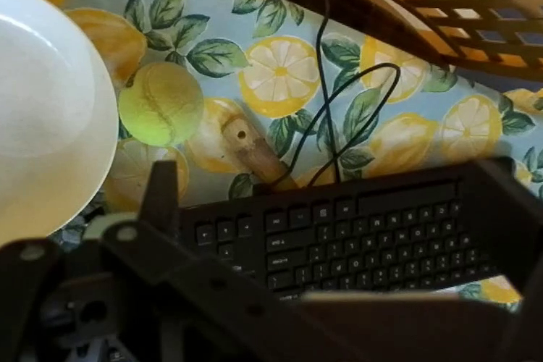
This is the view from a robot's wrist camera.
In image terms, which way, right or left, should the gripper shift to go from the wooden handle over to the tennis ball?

left

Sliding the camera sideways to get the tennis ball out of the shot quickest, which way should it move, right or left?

right

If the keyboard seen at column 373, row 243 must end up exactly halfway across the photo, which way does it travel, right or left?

left

